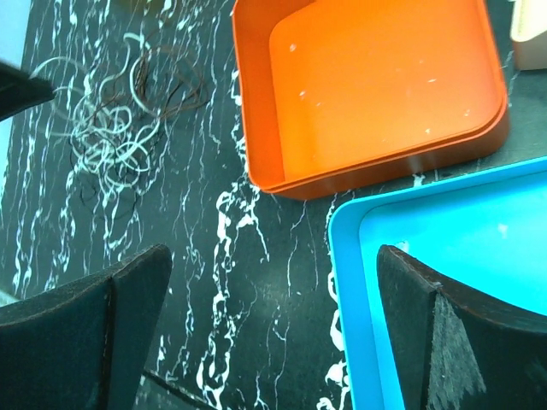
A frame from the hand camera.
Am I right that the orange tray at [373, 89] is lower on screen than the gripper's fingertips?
Nope.
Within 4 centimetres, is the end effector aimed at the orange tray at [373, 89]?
Nope.
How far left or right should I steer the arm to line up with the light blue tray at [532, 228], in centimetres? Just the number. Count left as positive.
-16.5
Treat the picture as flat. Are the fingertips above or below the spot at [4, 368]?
Above.
